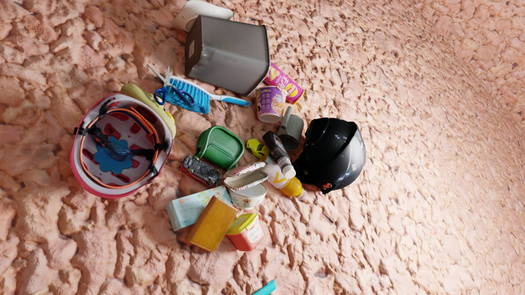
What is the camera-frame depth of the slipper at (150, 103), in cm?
101.6
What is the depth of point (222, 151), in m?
1.070
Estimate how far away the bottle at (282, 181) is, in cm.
120.6
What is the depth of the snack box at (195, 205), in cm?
100.9
